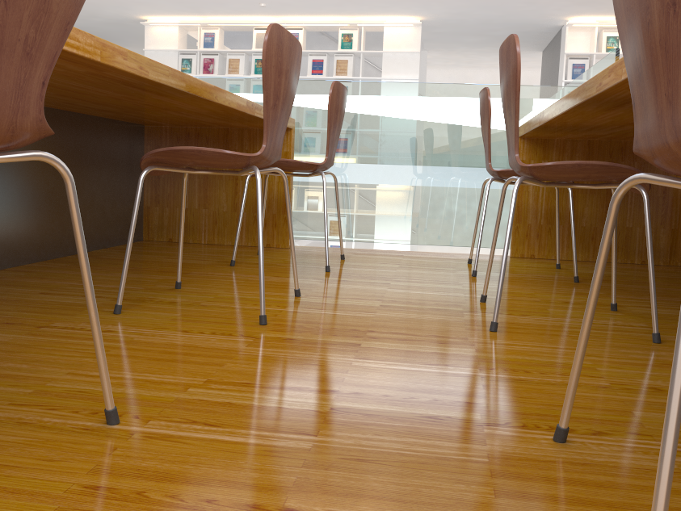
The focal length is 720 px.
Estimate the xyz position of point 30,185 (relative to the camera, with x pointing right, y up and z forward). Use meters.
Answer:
(-1.08, 0.25, 2.46)

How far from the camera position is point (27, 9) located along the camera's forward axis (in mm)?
743

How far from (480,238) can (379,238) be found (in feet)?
2.88

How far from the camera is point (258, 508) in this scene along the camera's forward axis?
0.75 metres

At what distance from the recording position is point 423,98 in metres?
3.38

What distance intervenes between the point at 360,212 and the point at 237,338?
2.01 metres

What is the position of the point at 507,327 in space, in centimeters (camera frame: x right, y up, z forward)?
(40, -17, 175)

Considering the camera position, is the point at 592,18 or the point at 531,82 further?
the point at 531,82

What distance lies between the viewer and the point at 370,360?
1.38m

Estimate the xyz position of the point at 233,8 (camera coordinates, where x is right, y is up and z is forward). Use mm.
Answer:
(-1301, 3015, 8672)

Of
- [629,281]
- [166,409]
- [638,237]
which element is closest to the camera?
[166,409]

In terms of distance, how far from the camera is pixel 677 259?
3.28 meters

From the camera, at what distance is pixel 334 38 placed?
11.3m

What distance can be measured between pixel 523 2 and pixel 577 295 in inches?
257

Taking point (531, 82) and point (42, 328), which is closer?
point (42, 328)

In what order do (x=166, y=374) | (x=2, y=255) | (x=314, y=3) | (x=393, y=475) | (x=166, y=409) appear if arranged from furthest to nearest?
(x=314, y=3), (x=2, y=255), (x=166, y=374), (x=166, y=409), (x=393, y=475)

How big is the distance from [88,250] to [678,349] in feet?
8.75

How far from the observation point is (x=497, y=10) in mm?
8365

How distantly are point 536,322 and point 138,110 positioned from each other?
1.60m

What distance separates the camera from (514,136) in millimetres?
1751

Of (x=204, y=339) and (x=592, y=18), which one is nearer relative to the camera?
(x=204, y=339)

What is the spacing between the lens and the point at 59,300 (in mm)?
1836

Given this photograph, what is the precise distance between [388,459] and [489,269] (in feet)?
4.08
